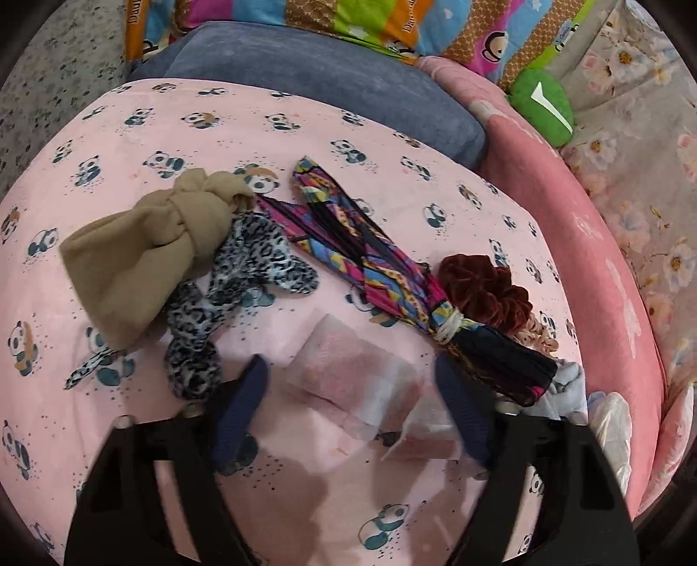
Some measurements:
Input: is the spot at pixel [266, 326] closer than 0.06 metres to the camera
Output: no
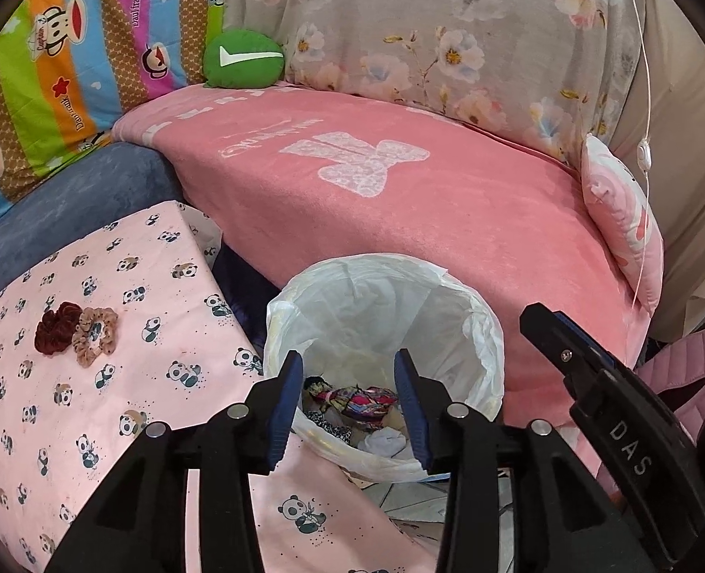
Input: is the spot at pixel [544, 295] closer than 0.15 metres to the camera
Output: no
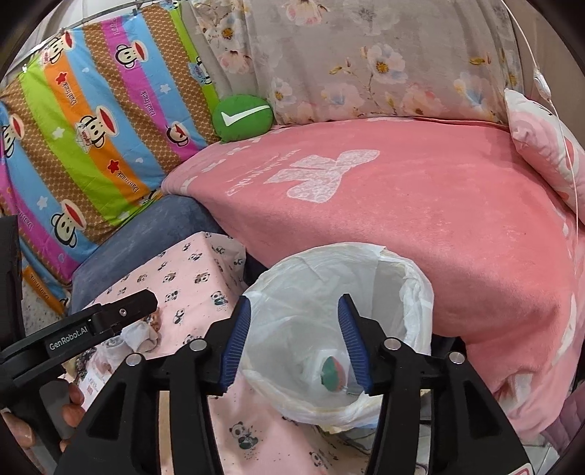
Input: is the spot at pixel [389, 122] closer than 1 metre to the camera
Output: yes
